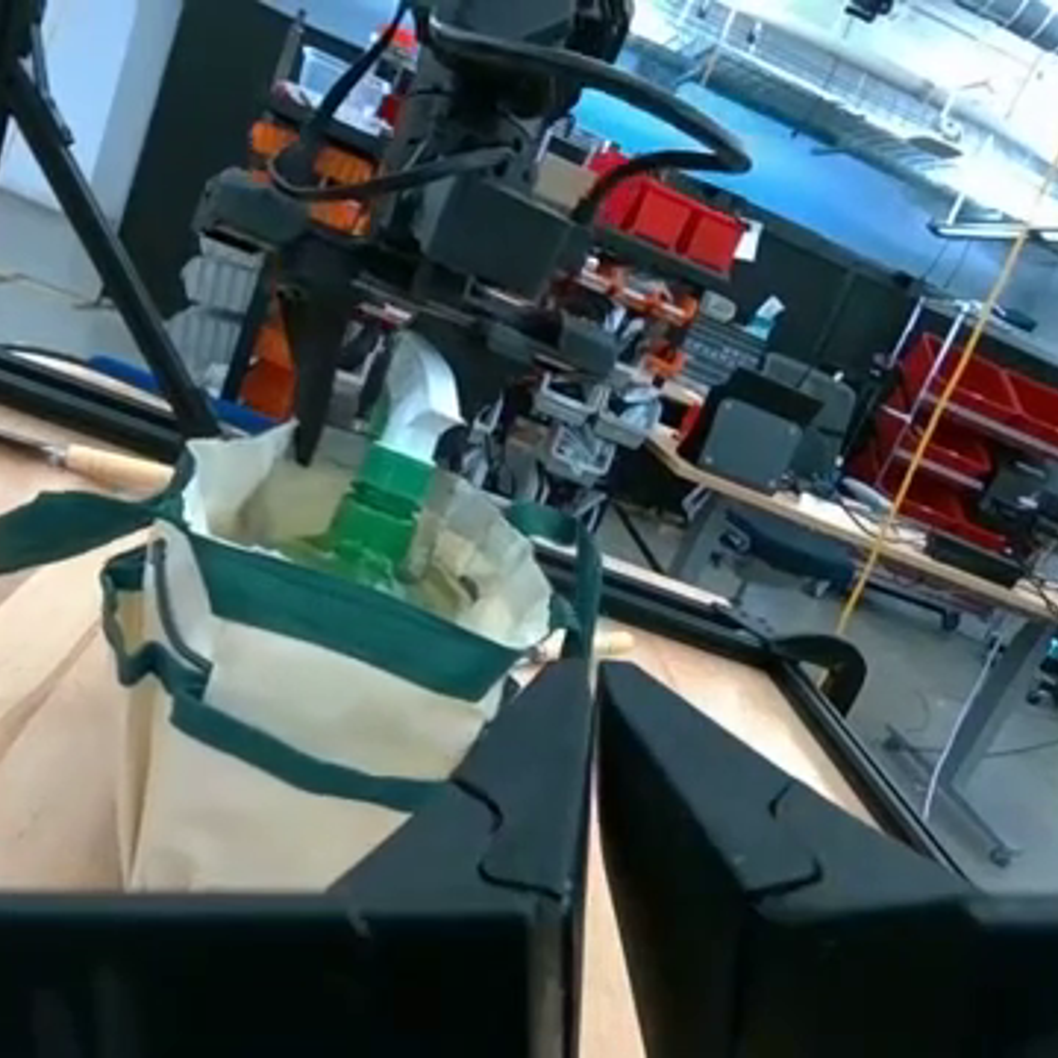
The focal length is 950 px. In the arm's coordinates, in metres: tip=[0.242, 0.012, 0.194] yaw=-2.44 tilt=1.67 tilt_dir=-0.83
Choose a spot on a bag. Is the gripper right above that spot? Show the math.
Bag: at (315, 692)
Spot straight below the gripper: below the image
Gap right in the image ≈ -0.034 m
Gap up in the image ≈ 0.138 m
Image right, in the arm's axes = (cos(yaw), sin(yaw)) = (cos(-2.44), sin(-2.44)) = (-0.764, -0.645)
Image up, in the arm's axes = (-sin(yaw), cos(yaw)) = (0.645, -0.764)
Move = gap right × image right + gap up × image up = -0.034 × (-0.764, -0.645) + 0.138 × (0.645, -0.764) = (0.115, -0.084) m
New position = tip + move = (0.242, 0.012) + (0.115, -0.084) = (0.357, -0.072) m
Distance to move = √(0.115² + (-0.084)²) = 0.142 m
Lined up (within 0.02 m)? 0.142 ≥ 0.02, so no
